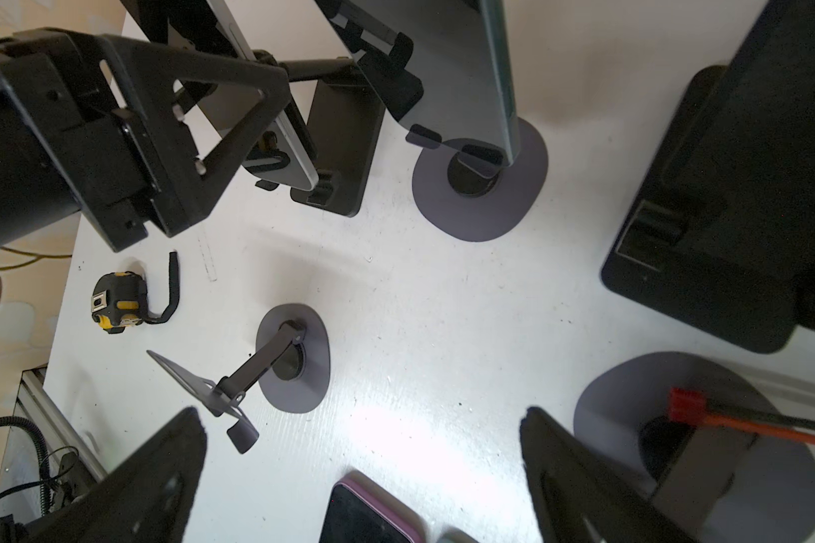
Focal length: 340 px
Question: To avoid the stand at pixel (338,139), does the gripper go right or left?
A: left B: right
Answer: B: right

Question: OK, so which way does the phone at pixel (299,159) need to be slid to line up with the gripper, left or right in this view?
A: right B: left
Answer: A: right

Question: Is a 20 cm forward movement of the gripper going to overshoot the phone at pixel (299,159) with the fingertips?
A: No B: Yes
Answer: B: Yes

